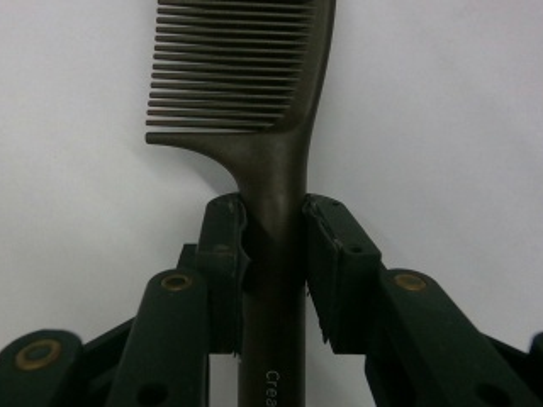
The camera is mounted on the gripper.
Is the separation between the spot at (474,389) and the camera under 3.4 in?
Yes
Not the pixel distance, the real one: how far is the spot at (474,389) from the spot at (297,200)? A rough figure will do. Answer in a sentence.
Going straight from the spot at (474,389) to the spot at (297,200) covers 2 in.
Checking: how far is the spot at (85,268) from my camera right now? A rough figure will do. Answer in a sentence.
The depth at the spot at (85,268) is 4 in.
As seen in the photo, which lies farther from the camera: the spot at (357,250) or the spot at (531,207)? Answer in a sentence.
Out of the spot at (357,250) and the spot at (531,207), the one further from the camera is the spot at (531,207).
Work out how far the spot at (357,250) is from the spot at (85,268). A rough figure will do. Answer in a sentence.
A string stretched from the spot at (357,250) to the spot at (85,268) would measure 3 in.
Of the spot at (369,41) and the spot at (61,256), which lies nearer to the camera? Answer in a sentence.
Between the spot at (369,41) and the spot at (61,256), the one that comes first in depth is the spot at (61,256).
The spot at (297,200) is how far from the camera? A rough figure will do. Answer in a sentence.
The range from the camera to the spot at (297,200) is 4 in.
